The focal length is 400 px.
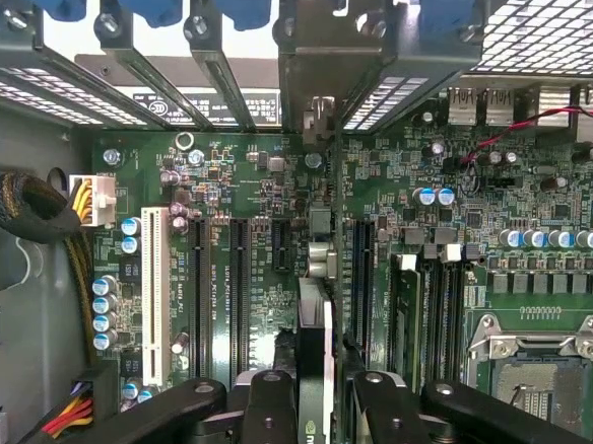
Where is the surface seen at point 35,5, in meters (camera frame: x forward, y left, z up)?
(0.088, 0.058, 0.048)

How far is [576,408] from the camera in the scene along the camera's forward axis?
0.21 m

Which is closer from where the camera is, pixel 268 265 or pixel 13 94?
pixel 13 94

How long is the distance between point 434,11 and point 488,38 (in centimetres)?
5.9

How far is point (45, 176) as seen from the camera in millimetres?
173

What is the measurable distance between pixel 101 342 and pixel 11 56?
0.14 metres

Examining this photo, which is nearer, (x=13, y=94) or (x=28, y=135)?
(x=13, y=94)

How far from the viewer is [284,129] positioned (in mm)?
194

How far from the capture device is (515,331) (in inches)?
8.19

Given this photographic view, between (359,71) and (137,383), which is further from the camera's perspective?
(137,383)

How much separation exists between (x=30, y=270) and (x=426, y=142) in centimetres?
18.7

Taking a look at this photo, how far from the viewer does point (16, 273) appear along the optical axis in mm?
155

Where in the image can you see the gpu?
(314, 380)

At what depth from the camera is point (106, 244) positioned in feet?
0.66

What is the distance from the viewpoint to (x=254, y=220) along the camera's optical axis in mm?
202

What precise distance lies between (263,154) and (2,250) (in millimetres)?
116

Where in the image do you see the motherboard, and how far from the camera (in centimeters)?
(268, 207), 20.2 centimeters

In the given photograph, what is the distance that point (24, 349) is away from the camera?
0.16 m

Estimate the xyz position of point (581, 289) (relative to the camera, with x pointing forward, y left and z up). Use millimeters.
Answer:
(203, -146, -35)
